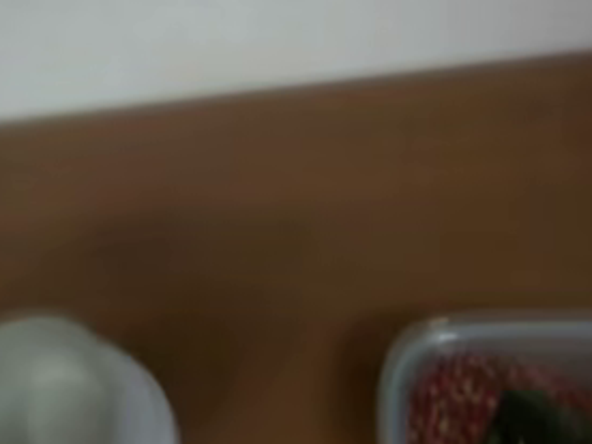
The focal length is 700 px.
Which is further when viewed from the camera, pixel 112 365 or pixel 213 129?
pixel 213 129

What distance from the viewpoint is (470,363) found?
38.5cm

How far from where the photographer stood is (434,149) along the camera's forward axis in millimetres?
580

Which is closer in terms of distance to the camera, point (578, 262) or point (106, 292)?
point (578, 262)

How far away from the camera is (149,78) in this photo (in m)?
0.670

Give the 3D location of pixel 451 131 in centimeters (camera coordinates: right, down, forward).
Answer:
(12.1, -7.4, 58.9)

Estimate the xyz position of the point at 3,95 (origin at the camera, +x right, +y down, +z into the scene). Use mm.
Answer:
(-310, -134, 693)

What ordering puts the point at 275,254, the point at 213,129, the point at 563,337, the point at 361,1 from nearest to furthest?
the point at 563,337 < the point at 275,254 < the point at 361,1 < the point at 213,129

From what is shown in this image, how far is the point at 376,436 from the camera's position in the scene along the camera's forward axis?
43.6 cm

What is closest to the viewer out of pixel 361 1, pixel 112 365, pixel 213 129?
pixel 112 365

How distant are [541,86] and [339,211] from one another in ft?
0.665

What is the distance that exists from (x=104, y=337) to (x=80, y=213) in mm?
138

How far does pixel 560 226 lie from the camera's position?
20.23 inches

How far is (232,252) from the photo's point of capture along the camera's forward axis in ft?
1.778

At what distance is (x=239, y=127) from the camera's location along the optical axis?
637 millimetres

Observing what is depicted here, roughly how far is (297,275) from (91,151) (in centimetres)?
26.1

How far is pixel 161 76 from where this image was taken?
0.667 meters

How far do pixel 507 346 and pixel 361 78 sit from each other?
0.334m

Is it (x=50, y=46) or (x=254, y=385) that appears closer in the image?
(x=254, y=385)

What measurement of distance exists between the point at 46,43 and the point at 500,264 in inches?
17.64

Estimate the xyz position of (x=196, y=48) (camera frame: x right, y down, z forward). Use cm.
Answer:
(-9.4, -16.4, 64.2)

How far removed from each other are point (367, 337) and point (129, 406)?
0.160 metres

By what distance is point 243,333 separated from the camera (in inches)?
19.40
